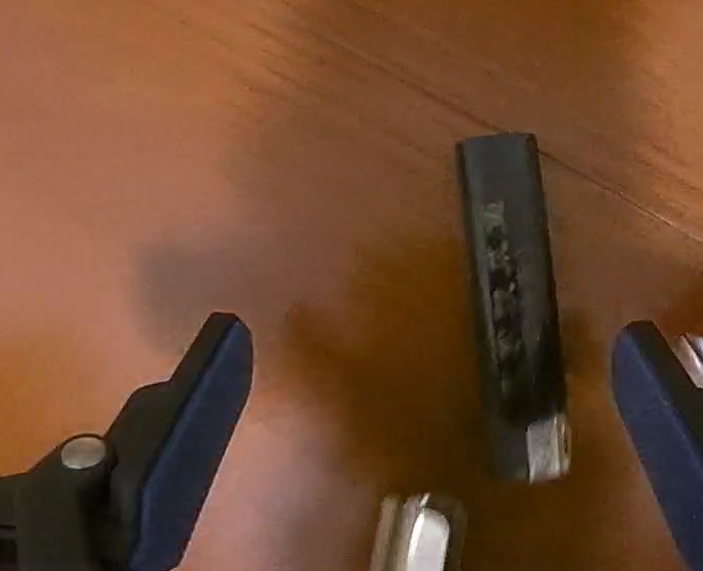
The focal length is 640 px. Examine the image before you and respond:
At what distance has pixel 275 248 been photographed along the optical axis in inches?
6.07

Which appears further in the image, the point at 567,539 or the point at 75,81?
the point at 75,81

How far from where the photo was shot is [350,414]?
0.496 ft

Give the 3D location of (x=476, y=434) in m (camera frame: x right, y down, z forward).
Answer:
(0.029, 0.036, 0.147)

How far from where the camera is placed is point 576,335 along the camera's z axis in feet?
0.47

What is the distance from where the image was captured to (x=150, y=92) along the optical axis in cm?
16.0

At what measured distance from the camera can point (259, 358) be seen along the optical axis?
0.15 metres

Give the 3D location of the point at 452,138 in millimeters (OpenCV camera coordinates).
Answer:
(24, -35, 147)

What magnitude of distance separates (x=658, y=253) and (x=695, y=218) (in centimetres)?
1.3

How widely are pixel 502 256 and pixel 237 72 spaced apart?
81mm

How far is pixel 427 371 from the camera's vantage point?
5.84 inches

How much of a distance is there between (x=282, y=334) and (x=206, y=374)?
0.170ft

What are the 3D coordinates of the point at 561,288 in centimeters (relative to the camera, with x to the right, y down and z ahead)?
(4.9, 0.2, 14.3)

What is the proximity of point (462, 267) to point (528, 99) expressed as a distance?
44 millimetres

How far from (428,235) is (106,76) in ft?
0.33

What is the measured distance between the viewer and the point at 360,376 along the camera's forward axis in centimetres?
15.1

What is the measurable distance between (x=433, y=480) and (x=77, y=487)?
9.2cm

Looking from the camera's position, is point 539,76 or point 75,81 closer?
point 539,76

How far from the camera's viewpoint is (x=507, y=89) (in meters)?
0.14

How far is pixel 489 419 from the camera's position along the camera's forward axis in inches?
5.49
